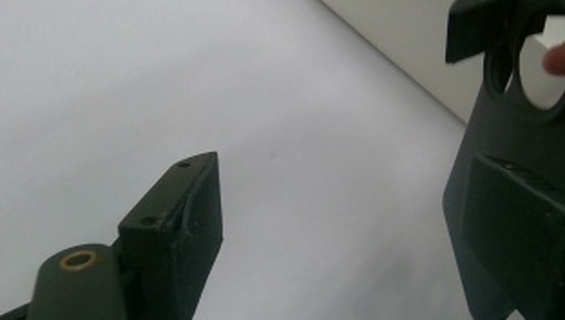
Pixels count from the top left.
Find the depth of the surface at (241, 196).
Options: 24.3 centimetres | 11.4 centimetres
24.3 centimetres
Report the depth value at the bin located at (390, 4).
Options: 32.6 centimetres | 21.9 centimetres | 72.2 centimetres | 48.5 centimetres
32.6 centimetres
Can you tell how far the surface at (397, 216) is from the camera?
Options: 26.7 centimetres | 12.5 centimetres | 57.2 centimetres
26.7 centimetres
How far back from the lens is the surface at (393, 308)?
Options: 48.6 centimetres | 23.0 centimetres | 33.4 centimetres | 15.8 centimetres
23.0 centimetres
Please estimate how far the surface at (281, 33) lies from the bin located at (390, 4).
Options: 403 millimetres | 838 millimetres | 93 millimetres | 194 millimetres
93 millimetres
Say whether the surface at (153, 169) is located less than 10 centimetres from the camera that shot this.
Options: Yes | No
No
